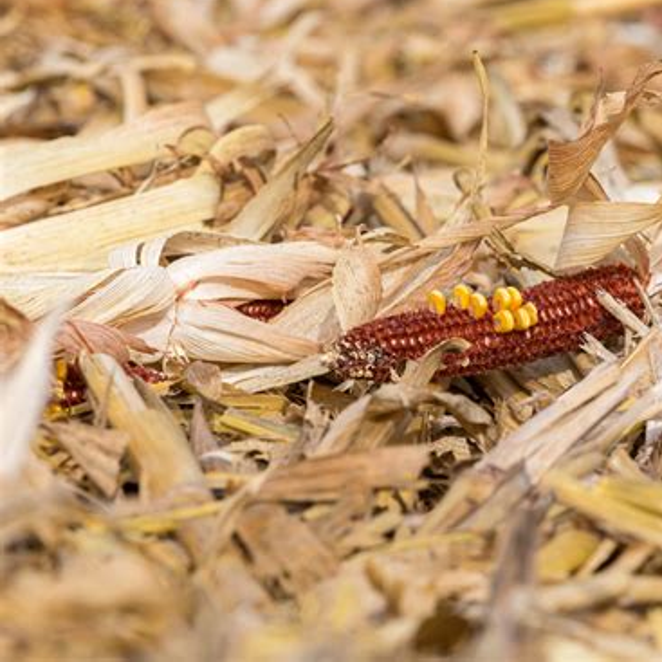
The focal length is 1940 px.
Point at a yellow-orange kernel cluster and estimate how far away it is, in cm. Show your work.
Position in the image: (480, 305)
Edge pixels: (428, 294), (536, 316)
Span in the image = √((536 - 428)² + (316 - 294)²) = 110 px
Physical span ≈ 5.8 cm
Depth = focal length · physical span / span in the image = 1940 · 5.8 / 110 = 102.3 cm
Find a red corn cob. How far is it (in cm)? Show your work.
Position in the image: (480, 334)
Edge pixels: (336, 363), (639, 298)
Span in the image = √((639 - 336)² + (363 - 298)²) = 310 px
Physical span ≈ 16.4 cm
Depth = focal length · physical span / span in the image = 1940 · 16.4 / 310 = 102.6 cm
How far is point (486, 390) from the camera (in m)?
1.08
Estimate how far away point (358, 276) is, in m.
1.05
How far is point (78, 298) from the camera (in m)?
1.03
